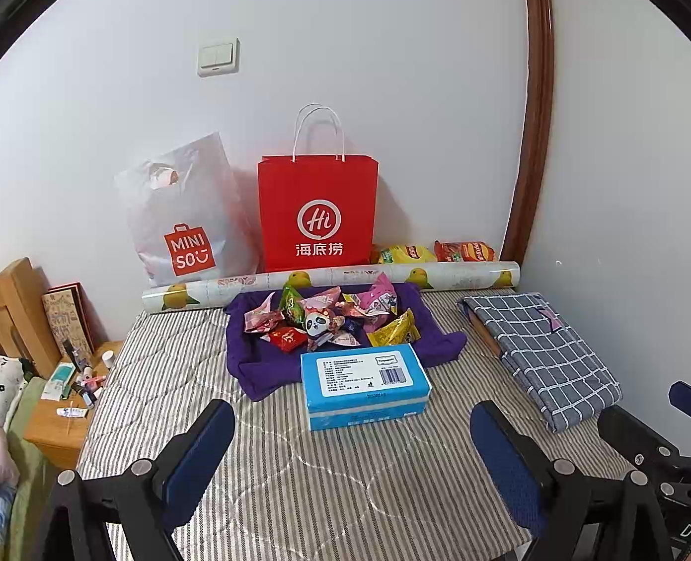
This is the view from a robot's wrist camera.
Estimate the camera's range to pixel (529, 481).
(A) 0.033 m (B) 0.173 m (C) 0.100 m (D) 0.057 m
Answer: D
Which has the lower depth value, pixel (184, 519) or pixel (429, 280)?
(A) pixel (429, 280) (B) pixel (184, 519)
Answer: B
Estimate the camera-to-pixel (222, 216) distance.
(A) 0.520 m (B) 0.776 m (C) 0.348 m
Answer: A
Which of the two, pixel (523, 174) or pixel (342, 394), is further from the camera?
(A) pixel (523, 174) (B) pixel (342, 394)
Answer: A
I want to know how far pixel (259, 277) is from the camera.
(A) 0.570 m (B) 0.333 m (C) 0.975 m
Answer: A
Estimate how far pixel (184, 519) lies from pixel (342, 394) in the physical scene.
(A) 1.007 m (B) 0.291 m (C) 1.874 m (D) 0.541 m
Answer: B
